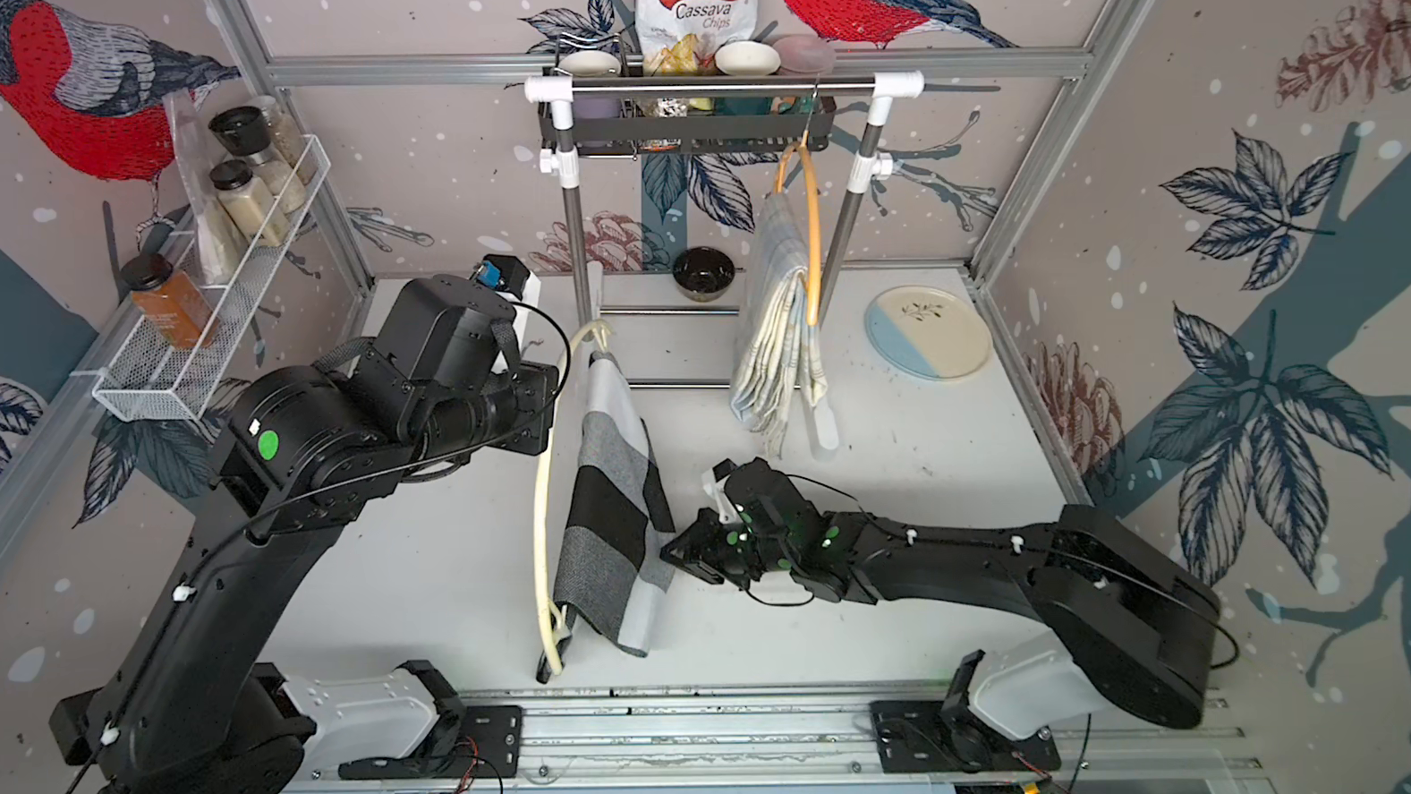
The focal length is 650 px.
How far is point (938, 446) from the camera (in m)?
0.99
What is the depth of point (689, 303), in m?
1.18
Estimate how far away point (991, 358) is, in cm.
110.3
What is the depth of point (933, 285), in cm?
121.6
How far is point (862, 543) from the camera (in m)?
0.62
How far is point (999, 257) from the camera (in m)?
1.22
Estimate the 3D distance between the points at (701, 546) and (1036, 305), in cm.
77.7
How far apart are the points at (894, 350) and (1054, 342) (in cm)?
25.1
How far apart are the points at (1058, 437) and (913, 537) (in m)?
0.65
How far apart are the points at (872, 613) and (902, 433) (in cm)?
29.0
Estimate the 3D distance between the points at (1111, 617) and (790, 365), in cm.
42.0
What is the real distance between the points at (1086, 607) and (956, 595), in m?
0.11
